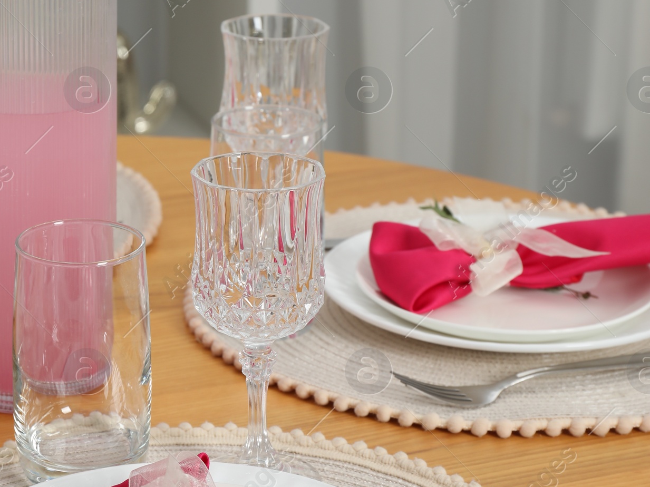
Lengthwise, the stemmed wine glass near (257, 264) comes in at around 17.5 centimetres.
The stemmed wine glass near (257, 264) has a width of 7.3 centimetres.
